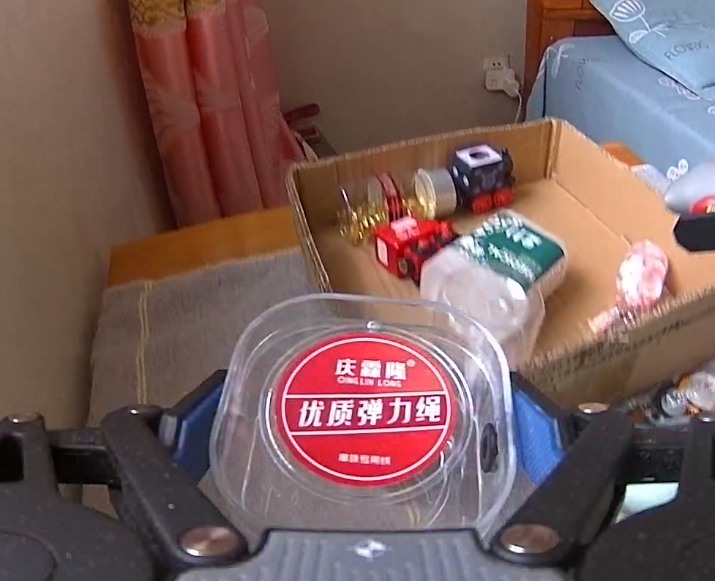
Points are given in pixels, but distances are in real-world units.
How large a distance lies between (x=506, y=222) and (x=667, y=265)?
0.125 metres

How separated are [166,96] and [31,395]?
18.87 inches

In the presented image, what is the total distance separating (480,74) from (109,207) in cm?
121.9

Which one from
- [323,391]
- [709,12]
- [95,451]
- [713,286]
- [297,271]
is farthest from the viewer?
[709,12]

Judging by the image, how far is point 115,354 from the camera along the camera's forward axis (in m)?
0.367

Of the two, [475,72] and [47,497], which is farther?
[475,72]

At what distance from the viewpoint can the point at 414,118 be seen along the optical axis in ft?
4.857

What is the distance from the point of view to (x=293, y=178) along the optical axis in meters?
0.398

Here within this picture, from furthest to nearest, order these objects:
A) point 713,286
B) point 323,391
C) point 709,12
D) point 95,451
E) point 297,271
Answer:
point 709,12, point 297,271, point 713,286, point 323,391, point 95,451

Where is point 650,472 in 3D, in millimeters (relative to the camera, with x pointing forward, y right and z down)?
(82, 51, 33)

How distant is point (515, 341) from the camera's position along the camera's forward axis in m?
0.305

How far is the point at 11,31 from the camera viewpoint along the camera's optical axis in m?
0.303

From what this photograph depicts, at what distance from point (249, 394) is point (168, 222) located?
0.731m

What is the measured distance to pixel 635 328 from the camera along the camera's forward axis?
0.828 feet

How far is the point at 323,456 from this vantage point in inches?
4.52

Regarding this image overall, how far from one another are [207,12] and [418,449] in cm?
63.1

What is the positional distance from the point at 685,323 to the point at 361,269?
22.8 cm

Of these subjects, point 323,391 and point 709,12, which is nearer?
point 323,391

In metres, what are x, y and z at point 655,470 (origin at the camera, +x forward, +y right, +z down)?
(0.082, 0.052, 0.033)

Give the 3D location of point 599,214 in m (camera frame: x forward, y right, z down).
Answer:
(0.425, 0.204, -0.062)

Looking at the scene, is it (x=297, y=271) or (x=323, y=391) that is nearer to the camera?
(x=323, y=391)

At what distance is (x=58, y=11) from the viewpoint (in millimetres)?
400

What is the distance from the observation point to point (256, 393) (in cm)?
12.2
